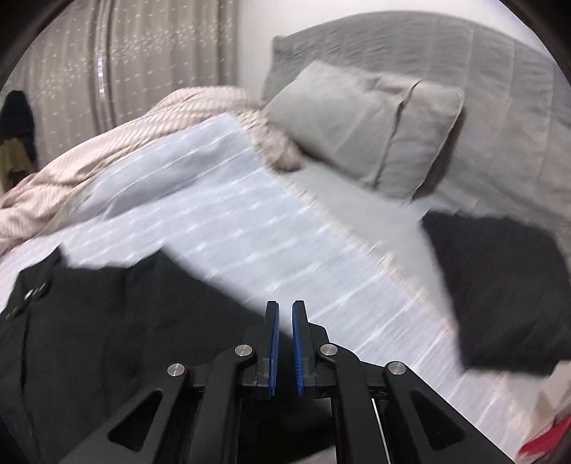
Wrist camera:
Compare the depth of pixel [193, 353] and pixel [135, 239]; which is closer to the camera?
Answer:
pixel [193, 353]
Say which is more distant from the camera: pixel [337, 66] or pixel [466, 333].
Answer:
pixel [337, 66]
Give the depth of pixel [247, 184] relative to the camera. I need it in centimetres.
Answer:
approximately 50.4 cm
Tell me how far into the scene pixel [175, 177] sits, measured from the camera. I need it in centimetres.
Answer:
approximately 49.3 cm
